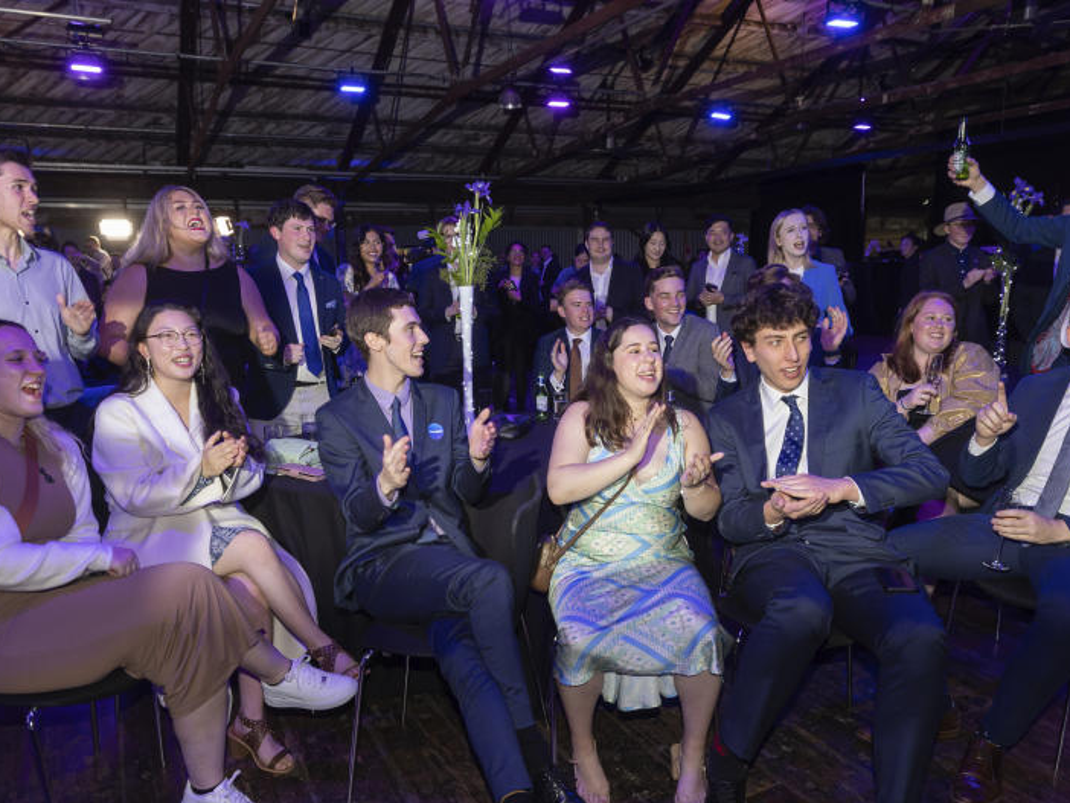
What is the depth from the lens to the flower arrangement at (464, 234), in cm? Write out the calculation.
Edge pixels: (483, 180), (454, 287)
Physical size across the line of sight: about 34.6 cm
Size in the image = sqrt((483 - 454)^2 + (287 - 180)^2) = 111 px
Focal length: about 830 px
Distance = focal length * physical size / size in the image = 830 * 34.6 / 111 = 258.7 cm
